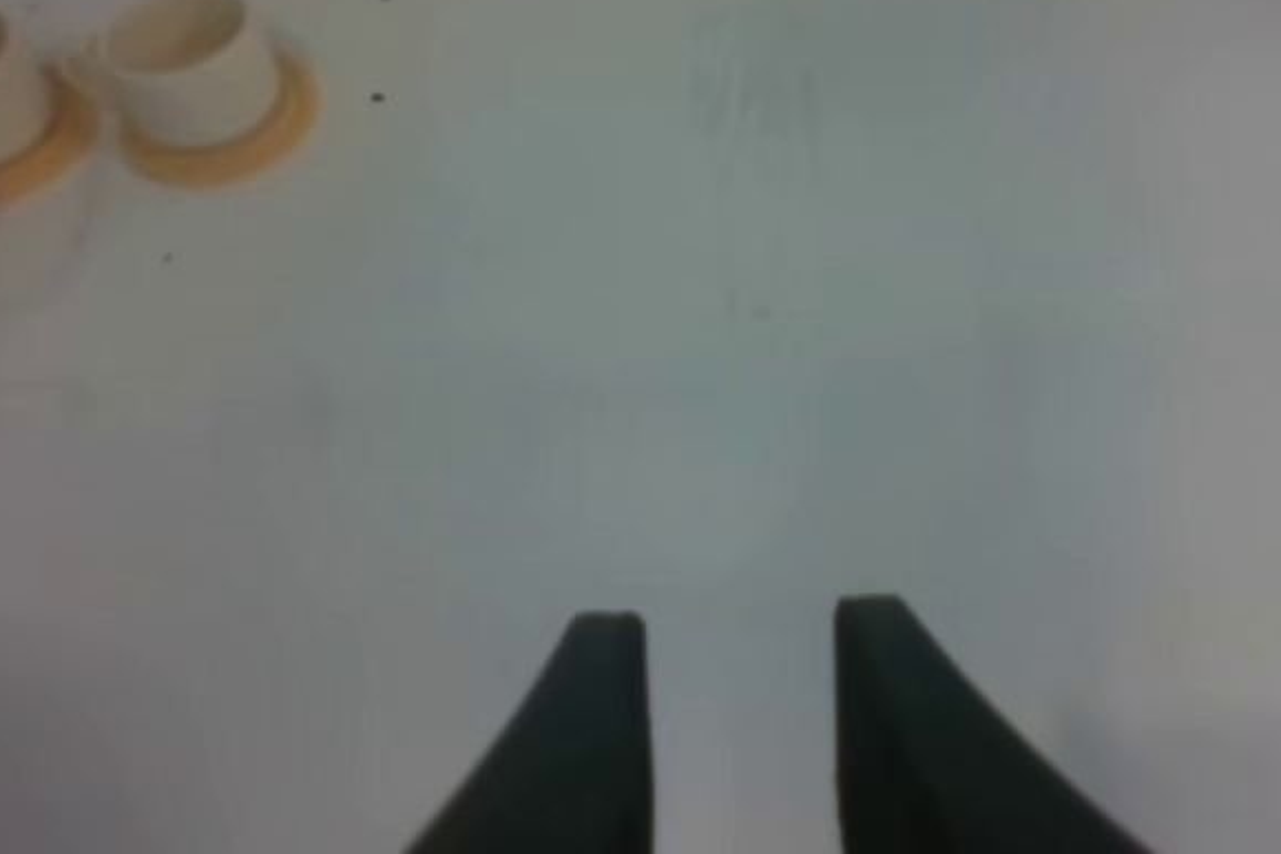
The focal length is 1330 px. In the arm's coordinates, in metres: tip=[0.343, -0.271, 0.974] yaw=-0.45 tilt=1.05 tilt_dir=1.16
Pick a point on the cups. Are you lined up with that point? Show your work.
Cups: pixel (189, 51)
Going straight down, the gripper lands: below the picture
Error right in the picture ~ -0.187 m
Error up in the picture ~ 0.317 m
Picture right, in the arm's axes = (cos(yaw), sin(yaw)) = (cos(-0.45), sin(-0.45)) = (0.900, -0.435)
Picture up, in the arm's axes = (-sin(yaw), cos(yaw)) = (0.435, 0.900)
Move = error right * picture right + error up * picture up = -0.187 * (0.900, -0.435) + 0.317 * (0.435, 0.900) = (-0.030, 0.367) m
Goal = tip + move = (0.343, -0.271) + (-0.030, 0.367) = (0.313, 0.096) m
Distance to move = sqrt((-0.030)**2 + 0.367**2) = 0.368 m
Lined up (within 0.02 m)? 0.368 >= 0.02, so no
